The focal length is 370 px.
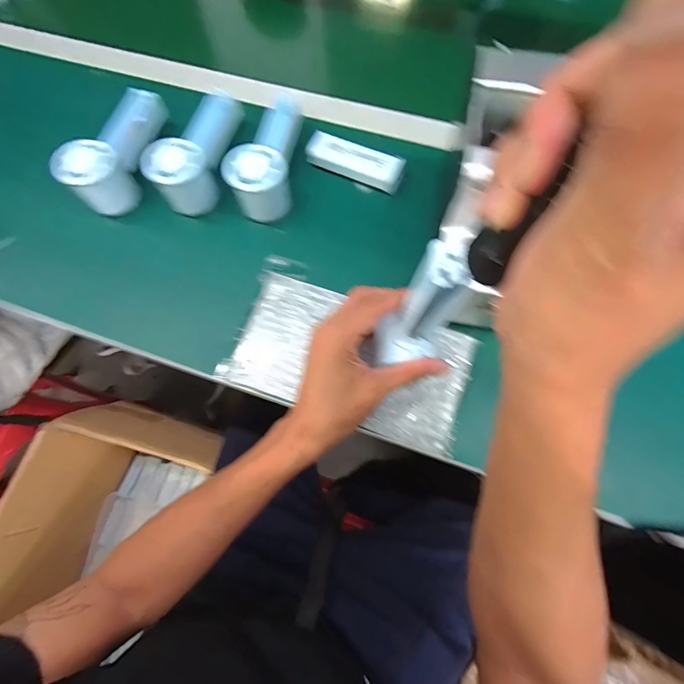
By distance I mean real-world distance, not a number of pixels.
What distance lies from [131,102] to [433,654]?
0.722m

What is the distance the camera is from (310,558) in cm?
45.1

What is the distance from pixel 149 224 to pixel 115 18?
4.476 feet

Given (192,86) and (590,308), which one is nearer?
(590,308)

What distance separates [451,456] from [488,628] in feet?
0.409

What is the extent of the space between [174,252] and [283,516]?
1.288ft

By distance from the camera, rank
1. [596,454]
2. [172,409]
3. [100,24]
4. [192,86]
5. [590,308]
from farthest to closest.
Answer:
1. [100,24]
2. [172,409]
3. [192,86]
4. [596,454]
5. [590,308]

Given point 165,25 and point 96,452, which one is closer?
point 96,452

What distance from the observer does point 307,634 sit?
374 mm

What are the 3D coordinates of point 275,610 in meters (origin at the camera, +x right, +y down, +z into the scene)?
(-0.069, 0.280, 0.384)

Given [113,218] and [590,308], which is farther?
[113,218]

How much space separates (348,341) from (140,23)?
175.8 cm

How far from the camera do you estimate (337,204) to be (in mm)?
560

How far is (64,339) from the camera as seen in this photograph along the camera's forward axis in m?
0.669

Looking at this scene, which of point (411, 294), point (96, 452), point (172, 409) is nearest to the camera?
point (411, 294)

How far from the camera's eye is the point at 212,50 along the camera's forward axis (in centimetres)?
166.7

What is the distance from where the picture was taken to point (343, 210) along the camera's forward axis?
573mm

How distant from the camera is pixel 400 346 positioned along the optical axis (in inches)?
12.34

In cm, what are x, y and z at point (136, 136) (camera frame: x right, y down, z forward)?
(-24.0, -24.0, 43.3)

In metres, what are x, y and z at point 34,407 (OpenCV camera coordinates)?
(-0.592, 0.125, 0.711)

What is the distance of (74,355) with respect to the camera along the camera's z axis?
1.139 m

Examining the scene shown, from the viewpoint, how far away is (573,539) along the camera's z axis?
7.35 inches

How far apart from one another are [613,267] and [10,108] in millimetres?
769
